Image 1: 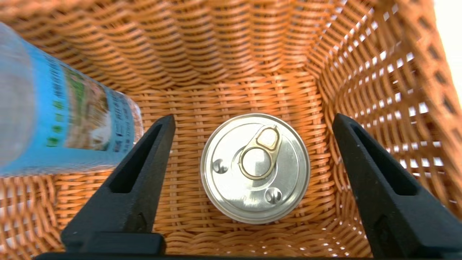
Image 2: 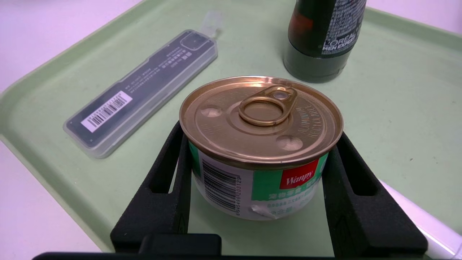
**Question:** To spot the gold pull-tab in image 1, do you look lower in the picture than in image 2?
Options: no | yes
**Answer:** yes

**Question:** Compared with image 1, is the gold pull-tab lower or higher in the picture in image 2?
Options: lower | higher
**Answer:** higher

